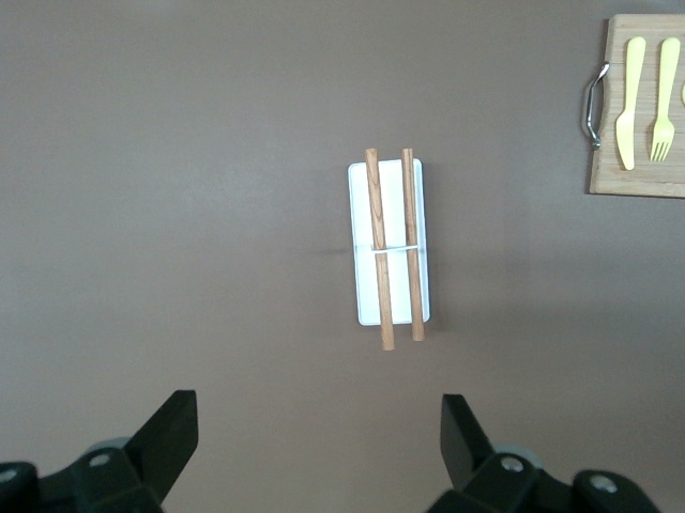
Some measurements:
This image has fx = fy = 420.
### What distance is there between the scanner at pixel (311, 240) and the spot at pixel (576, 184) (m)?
Not in view.

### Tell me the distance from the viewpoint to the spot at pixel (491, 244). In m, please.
0.610

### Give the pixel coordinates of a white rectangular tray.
(390, 242)

